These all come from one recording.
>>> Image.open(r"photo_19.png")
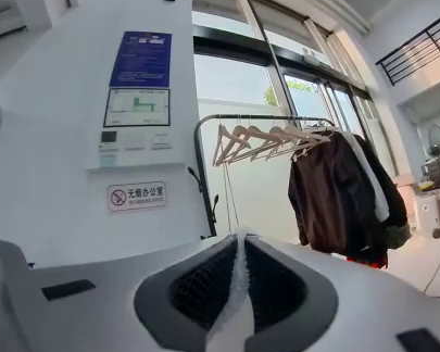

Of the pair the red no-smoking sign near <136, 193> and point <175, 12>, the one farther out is point <175, 12>.
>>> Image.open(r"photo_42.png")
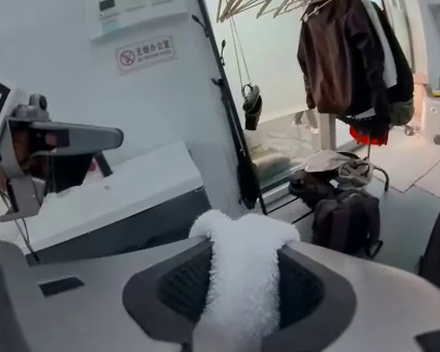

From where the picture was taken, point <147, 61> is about 576 mm away.
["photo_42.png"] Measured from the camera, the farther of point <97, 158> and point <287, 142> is point <287, 142>.
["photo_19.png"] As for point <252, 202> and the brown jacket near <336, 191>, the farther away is point <252, 202>.
